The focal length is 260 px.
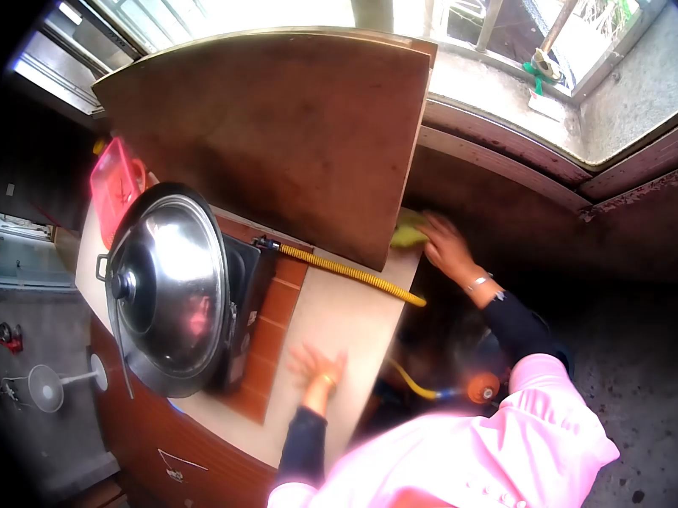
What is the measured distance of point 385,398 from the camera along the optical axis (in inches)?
41.46

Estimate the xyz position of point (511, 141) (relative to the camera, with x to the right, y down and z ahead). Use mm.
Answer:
(192, -131, 227)

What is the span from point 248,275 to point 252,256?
38mm

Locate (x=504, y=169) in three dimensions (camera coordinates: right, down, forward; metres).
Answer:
(0.211, -0.112, 0.274)

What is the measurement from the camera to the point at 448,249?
436 mm

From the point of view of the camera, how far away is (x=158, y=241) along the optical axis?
42.1cm

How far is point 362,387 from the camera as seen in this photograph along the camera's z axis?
20.50 inches

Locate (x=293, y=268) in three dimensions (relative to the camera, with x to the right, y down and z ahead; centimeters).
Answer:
(-10.4, 3.1, 58.6)

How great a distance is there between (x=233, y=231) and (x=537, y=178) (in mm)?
644

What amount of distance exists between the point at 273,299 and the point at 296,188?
0.299 metres

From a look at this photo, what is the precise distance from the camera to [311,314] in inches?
22.92

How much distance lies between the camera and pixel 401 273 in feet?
1.850

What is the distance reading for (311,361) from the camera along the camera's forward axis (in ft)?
1.829

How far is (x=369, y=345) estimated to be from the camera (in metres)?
0.539

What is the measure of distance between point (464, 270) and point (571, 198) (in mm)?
228

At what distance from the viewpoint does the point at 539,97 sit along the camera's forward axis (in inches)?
11.57

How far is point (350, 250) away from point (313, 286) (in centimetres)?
12.2
